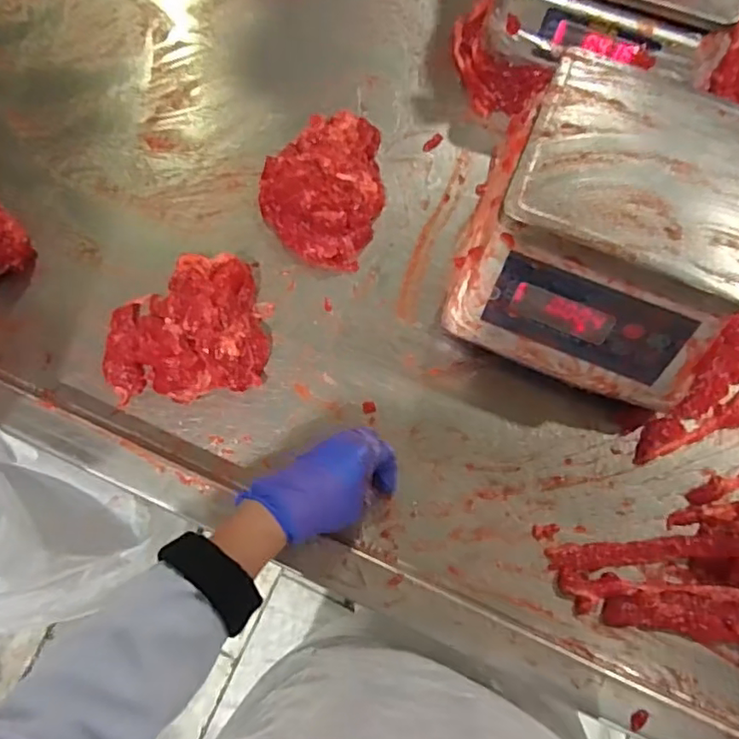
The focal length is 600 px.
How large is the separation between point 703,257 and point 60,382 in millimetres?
573

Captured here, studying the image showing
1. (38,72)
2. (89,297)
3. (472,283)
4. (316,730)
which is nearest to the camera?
(316,730)

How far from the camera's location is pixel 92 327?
0.601 metres

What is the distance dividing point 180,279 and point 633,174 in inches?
16.04

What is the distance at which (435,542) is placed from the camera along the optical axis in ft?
1.760

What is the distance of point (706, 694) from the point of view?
51.0 centimetres

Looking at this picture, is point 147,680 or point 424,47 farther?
point 424,47

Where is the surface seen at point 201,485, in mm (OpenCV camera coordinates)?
(-147, 102, 522)

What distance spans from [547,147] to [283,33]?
1.283ft

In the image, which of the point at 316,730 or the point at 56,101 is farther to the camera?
the point at 56,101

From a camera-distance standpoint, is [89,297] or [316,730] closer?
[316,730]

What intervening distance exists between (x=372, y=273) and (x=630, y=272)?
0.246 m

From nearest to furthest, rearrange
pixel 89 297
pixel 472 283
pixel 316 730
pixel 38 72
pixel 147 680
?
1. pixel 316 730
2. pixel 147 680
3. pixel 472 283
4. pixel 89 297
5. pixel 38 72

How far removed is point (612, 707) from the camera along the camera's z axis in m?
0.472

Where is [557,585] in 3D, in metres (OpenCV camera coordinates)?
(0.168, 0.194, 0.531)

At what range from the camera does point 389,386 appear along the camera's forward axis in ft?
1.908

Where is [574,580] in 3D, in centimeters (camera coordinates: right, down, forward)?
(18.3, 18.9, 53.1)

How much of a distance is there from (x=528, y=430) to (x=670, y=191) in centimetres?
23.5

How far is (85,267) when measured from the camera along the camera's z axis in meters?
0.620

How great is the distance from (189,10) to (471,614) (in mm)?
722

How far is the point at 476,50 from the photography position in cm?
68.4

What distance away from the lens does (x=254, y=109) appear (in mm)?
688

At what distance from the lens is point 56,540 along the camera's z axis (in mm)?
634
